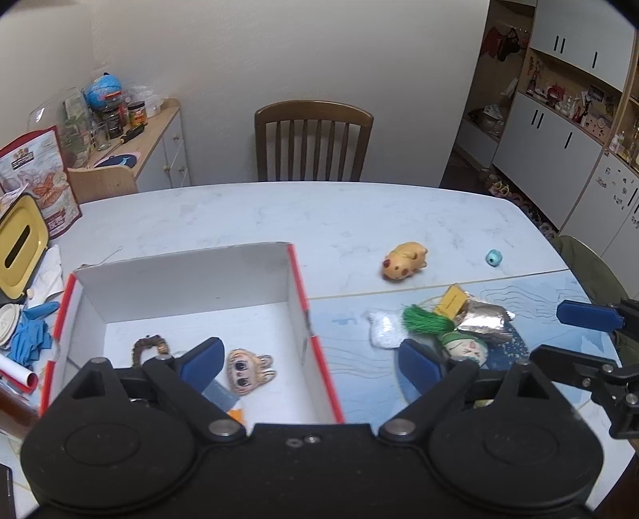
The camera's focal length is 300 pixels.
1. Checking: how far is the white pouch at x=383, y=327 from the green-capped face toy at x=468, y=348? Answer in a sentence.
The Euclidean distance from the white pouch at x=383, y=327 to the green-capped face toy at x=468, y=348 measures 4.5 inches.
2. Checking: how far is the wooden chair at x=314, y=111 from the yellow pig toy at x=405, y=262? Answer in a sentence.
The Euclidean distance from the wooden chair at x=314, y=111 to the yellow pig toy at x=405, y=262 measures 31.8 inches.
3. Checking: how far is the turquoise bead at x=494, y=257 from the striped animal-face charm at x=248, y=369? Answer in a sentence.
The Euclidean distance from the turquoise bead at x=494, y=257 to the striped animal-face charm at x=248, y=369 measures 18.4 inches.
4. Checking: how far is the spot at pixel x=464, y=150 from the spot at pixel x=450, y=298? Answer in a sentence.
The Euclidean distance from the spot at pixel x=464, y=150 to the spot at pixel x=450, y=298 measures 116.8 inches.
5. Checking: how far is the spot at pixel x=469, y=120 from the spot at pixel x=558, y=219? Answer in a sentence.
The Euclidean distance from the spot at pixel x=469, y=120 to the spot at pixel x=558, y=219 measures 56.4 inches.
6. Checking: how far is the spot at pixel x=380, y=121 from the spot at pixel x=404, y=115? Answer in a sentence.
The Euclidean distance from the spot at pixel x=380, y=121 to the spot at pixel x=404, y=115 measures 4.8 inches.
